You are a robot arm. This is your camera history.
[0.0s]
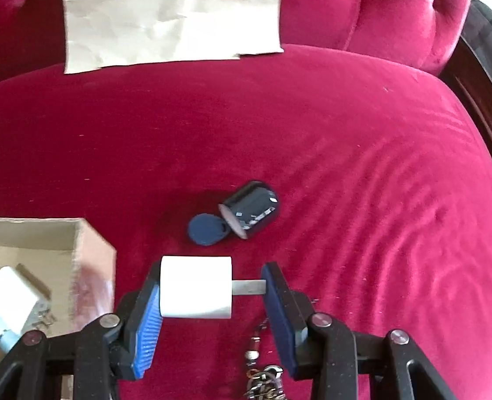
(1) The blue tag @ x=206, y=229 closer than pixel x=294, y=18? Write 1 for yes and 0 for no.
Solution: 1
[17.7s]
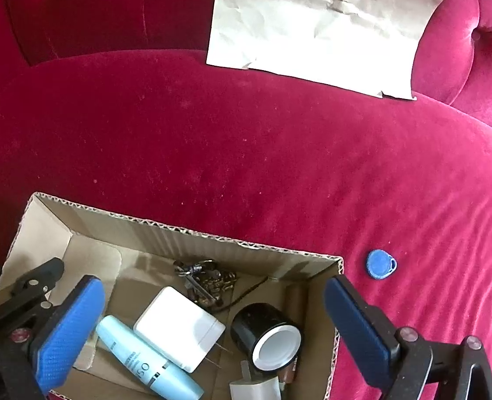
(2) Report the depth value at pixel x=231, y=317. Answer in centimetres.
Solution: ~18.7 cm.
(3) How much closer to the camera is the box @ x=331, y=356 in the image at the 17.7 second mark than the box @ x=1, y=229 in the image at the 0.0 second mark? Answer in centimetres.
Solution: 2.1 cm.
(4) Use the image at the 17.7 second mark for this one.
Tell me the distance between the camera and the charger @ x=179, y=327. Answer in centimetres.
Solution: ~15.8 cm.
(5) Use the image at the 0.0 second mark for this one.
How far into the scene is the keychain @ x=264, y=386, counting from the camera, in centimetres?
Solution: ~16.9 cm.
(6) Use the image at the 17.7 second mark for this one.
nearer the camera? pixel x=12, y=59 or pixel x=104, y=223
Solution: Pixel x=104, y=223.
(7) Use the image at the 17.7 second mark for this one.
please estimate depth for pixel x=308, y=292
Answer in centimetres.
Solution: ~19.0 cm.
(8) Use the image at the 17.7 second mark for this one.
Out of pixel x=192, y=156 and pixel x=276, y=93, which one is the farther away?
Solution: Pixel x=276, y=93.
